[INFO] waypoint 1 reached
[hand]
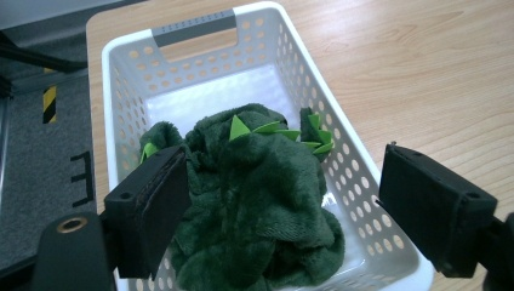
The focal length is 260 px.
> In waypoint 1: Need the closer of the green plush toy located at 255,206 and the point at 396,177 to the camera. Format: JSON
{"answer": "point at 396,177"}
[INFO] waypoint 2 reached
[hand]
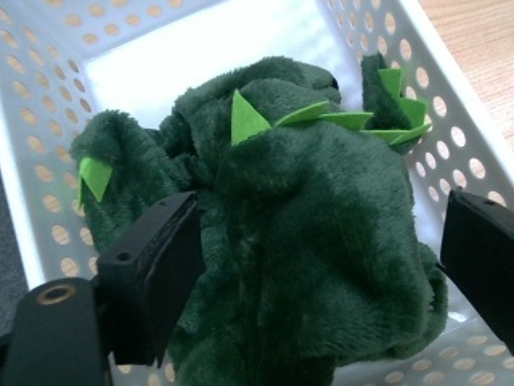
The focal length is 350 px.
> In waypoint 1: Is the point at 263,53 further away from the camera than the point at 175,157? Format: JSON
{"answer": true}
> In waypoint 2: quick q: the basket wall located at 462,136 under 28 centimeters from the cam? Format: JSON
{"answer": true}
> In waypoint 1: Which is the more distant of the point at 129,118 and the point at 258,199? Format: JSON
{"answer": "point at 129,118"}
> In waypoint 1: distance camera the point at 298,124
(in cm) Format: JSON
{"answer_cm": 27.3}
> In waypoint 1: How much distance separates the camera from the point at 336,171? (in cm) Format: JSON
{"answer_cm": 22.5}
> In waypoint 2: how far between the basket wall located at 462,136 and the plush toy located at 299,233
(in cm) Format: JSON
{"answer_cm": 7.6}
